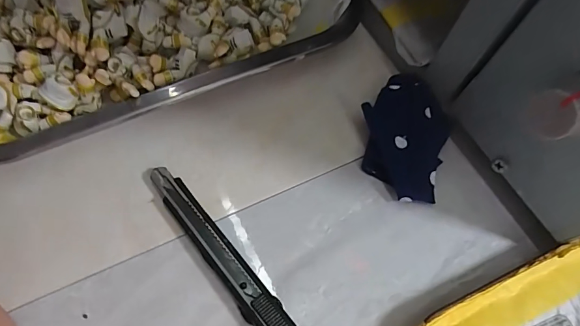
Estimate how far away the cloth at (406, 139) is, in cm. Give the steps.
Edge pixels: (406, 73), (406, 201)
Physical size ≈ 7.2 cm
Size in the image = 201 - 73 = 128 px
Focal length ≈ 380 px
Depth = focal length * physical size / size in the image = 380 * 7.2 / 128 = 21.4 cm
